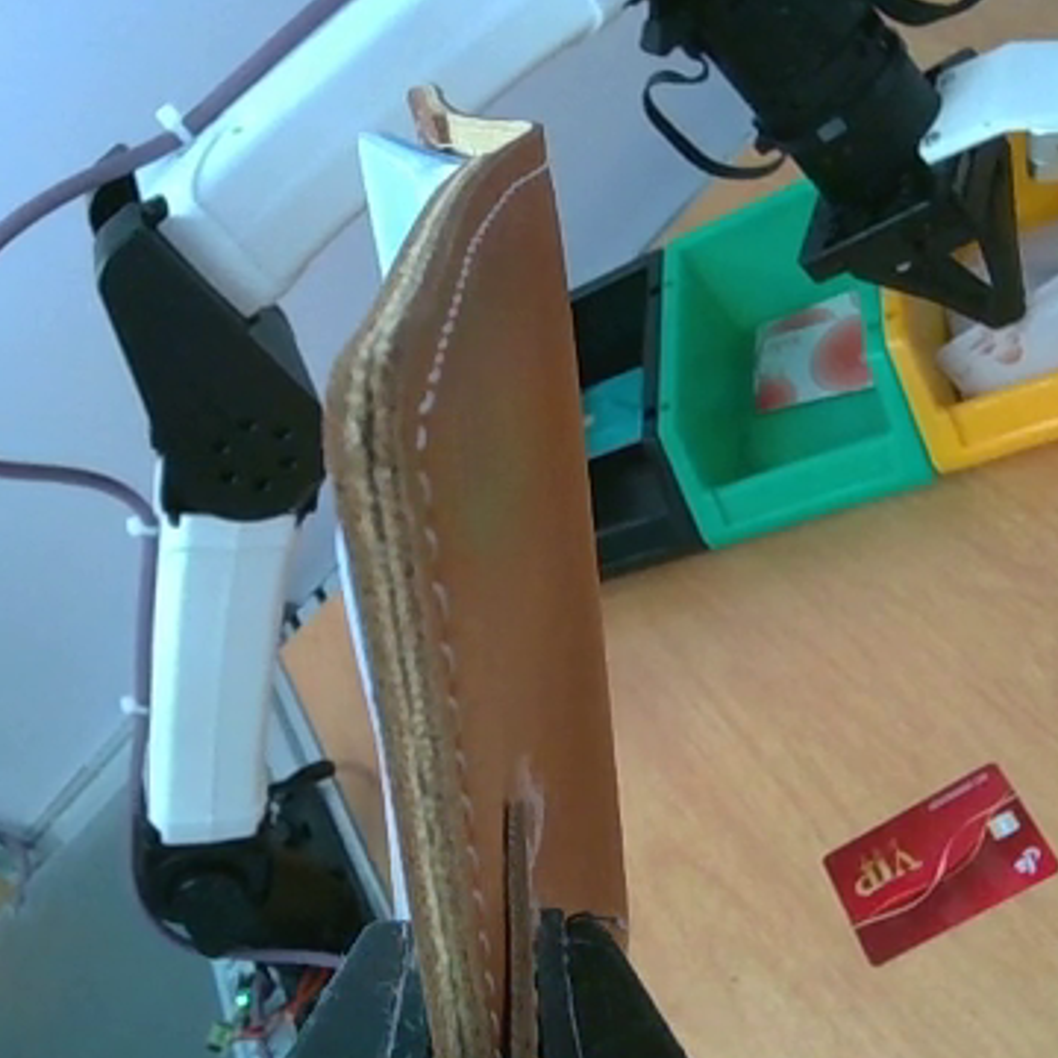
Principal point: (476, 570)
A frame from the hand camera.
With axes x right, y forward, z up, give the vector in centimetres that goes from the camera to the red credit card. [19.8, 47.3, -11.5]
